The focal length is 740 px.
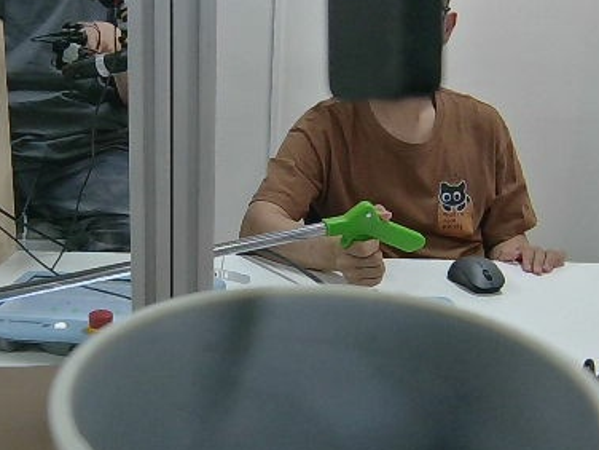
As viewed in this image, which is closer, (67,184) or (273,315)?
(273,315)

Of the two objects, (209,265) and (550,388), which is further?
(209,265)

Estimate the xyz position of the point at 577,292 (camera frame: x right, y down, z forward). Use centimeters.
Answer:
(42.9, 10.5, 117.7)

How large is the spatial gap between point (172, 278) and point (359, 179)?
93.9 centimetres

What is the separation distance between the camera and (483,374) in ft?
0.454

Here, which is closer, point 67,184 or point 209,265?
point 209,265

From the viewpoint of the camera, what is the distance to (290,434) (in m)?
0.150

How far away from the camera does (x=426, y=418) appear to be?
0.147 meters

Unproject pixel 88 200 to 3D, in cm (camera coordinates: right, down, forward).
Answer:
(-42.6, -5.0, 146.2)

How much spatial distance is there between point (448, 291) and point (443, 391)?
1034 mm

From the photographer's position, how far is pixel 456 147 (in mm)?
1486

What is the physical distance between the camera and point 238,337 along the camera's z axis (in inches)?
5.69

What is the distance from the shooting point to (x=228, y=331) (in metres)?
0.144

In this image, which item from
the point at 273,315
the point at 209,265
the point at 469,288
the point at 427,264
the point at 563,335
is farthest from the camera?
the point at 427,264

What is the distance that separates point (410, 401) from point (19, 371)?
1.662 ft

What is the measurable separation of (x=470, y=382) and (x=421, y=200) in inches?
53.15

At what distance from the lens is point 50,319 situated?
0.874m

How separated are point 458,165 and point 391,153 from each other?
0.457 ft

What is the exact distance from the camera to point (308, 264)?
1.185 meters

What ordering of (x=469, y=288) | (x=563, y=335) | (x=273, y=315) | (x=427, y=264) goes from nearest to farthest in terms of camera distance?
(x=273, y=315) < (x=563, y=335) < (x=469, y=288) < (x=427, y=264)

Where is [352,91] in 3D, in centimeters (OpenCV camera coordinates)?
(1.1, -2.7, 15.3)

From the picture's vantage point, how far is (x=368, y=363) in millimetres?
150
